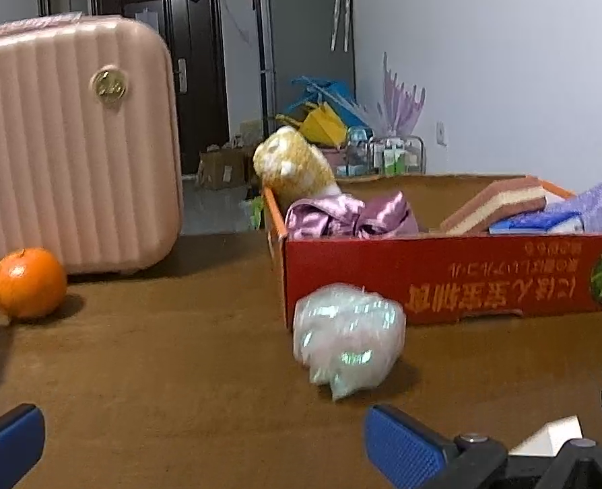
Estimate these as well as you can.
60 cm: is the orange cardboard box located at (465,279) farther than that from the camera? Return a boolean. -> false
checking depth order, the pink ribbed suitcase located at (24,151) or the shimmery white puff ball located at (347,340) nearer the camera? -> the shimmery white puff ball
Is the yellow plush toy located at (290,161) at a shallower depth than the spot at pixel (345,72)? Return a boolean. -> true
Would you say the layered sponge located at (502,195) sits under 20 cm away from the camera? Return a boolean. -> false
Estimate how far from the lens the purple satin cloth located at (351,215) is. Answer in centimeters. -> 39.5 cm
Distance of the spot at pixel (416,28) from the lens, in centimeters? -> 197.6 cm
